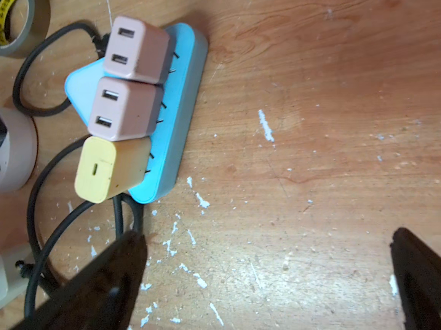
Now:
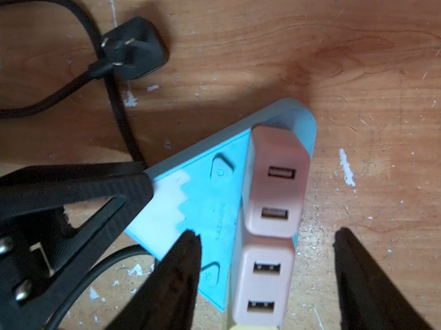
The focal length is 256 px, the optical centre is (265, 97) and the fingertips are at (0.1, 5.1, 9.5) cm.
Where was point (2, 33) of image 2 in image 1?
[55, 63]
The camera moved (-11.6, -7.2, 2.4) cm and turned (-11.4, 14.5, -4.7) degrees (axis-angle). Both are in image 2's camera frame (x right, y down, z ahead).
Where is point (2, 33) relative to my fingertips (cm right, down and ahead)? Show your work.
Match in image 1: (55, 63)
Lens distortion: small
With the camera's turn undone = (55, 63) rotated by (11.4, -14.5, 4.7) degrees = (-100, -40)
Shift in x = -100 - 2 = -102 px
Pixels from centre = -100 - 265 = -365 px
Depth = (focal length · move right - pixels from centre · move ahead) / shift = (256 · (-11.6) - (-365) · 2.4) / (-102) = (-2969.6 - (-876)) / (-102) = -2093.6 / (-102) = 20.5 cm
Right of the camera ≈ -21.2 cm
Down from the camera ≈ -4.8 cm
From the fingertips = (right, down, depth) - fingertips = (-21.2, -4.8, 20.5) - (0.1, 5.1, 9.5) = (-21.3, -9.9, 11.0) cm
Is that point where the fingertips would close? no
